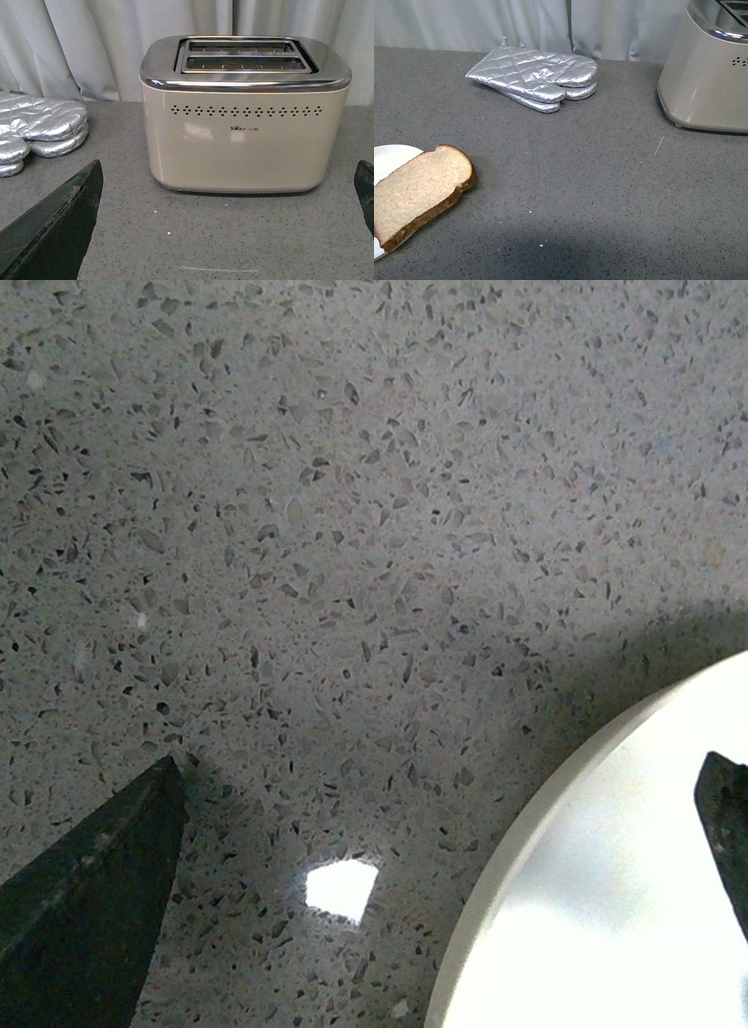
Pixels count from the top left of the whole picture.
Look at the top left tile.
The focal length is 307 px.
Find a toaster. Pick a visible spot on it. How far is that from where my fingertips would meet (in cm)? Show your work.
Where the fingertips would meet: pixel (222, 168), depth ≈ 10.0 cm
Toaster: pixel (247, 135), depth ≈ 35.6 cm
Forward = object depth - fingertip depth = 35.6 - 10.0 = 25.6 cm
Right of the fingertips ≈ 5.0 cm
Down from the fingertips ≈ 1.9 cm
Straight-line distance = √(forward² + right² + down²) = √(25.6² + 5.0² + 1.9²) = 26.2 cm
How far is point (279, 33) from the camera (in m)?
0.62
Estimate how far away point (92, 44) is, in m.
0.57
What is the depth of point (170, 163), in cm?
39.0
